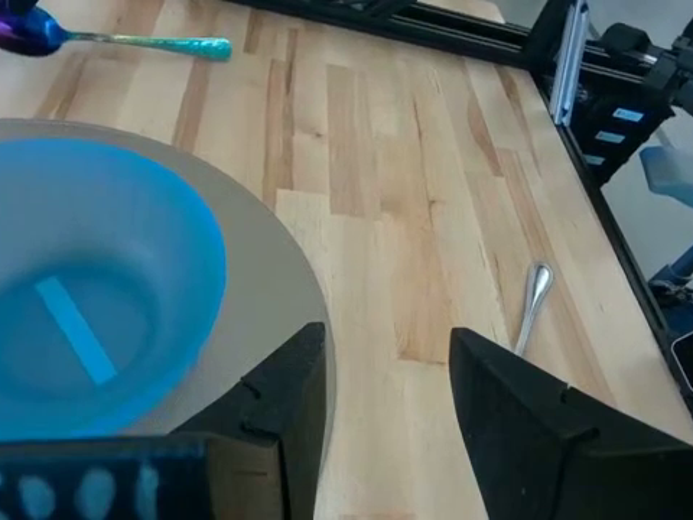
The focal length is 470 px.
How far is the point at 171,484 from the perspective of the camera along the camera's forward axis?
0.04m

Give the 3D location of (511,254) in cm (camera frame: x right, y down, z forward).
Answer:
(13.7, -0.4, 38.7)

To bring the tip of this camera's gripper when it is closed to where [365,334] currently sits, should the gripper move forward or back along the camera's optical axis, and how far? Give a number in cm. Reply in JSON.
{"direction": "forward", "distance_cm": 19.6}

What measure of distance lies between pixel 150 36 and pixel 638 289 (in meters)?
0.49

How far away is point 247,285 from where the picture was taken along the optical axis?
0.30 meters

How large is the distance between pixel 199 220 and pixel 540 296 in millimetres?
261

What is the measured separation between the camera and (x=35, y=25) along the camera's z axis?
355 millimetres

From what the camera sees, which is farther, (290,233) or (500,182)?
(500,182)

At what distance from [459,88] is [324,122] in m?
0.18

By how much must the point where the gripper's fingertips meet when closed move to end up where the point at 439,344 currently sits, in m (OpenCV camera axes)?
(0.051, 0.037, 0.203)

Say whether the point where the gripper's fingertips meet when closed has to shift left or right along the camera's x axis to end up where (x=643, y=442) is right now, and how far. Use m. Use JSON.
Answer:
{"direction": "right", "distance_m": 0.026}

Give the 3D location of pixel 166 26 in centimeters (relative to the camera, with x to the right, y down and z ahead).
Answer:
(-17.3, -22.4, 45.0)

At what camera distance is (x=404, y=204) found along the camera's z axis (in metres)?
0.39

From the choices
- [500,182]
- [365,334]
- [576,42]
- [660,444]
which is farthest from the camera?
[576,42]

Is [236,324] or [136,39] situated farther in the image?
[136,39]

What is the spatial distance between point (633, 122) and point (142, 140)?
63.0 cm

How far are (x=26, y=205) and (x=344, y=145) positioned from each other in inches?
9.69

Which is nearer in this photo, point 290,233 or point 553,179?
point 290,233

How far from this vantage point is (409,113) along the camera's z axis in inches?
18.39

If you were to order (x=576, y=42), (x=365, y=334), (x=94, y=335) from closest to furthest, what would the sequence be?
1. (x=94, y=335)
2. (x=365, y=334)
3. (x=576, y=42)

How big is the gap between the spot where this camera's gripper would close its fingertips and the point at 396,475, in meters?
0.17

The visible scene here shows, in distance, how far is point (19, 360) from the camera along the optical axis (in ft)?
0.77

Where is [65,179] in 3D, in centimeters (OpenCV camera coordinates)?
(-15.3, -4.4, 25.6)

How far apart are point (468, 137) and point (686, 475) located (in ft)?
1.51

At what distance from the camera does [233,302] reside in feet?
0.95

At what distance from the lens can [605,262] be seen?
0.41 meters

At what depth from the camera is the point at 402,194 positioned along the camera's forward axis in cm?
39.6
